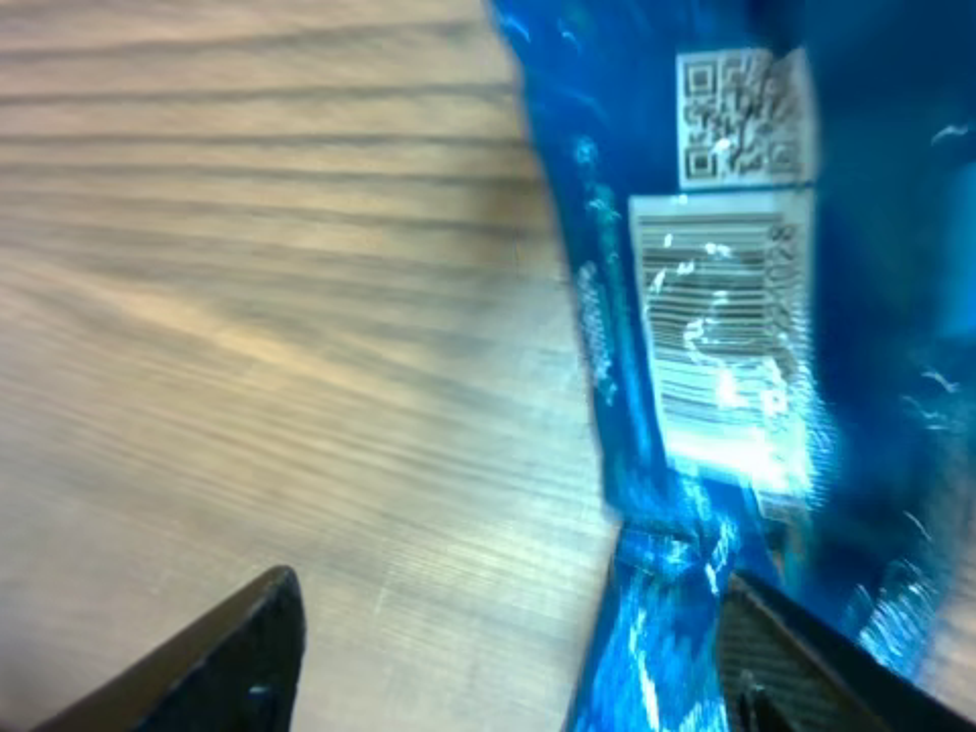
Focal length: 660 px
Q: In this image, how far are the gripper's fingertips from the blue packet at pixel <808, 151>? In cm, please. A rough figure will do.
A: roughly 7 cm
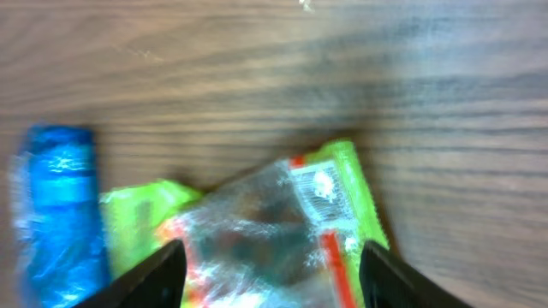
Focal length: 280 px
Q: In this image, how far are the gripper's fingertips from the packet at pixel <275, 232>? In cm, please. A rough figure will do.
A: roughly 4 cm
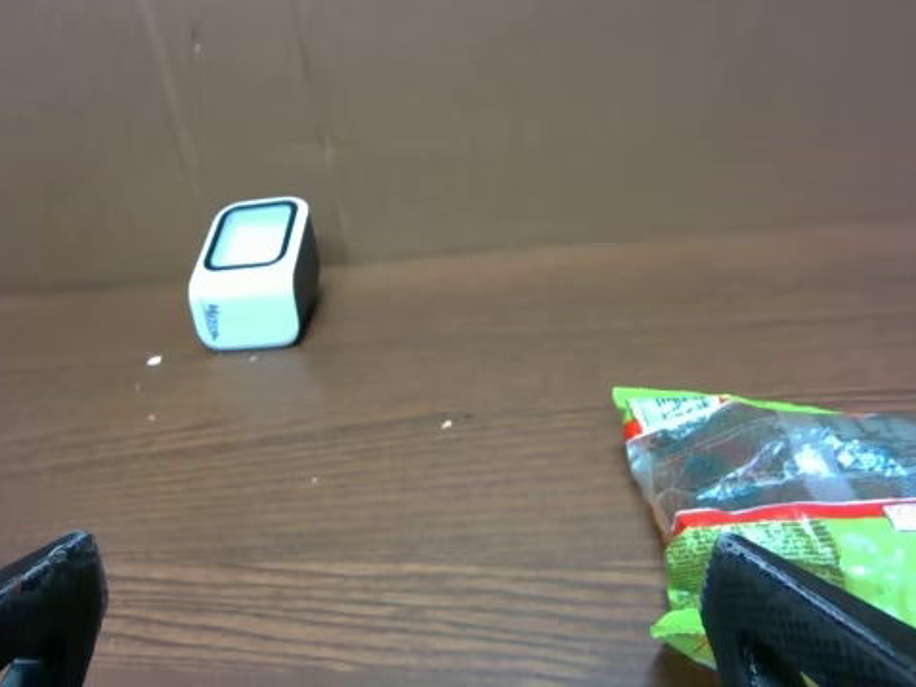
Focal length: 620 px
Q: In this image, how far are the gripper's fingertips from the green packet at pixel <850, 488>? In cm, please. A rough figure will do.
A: roughly 23 cm
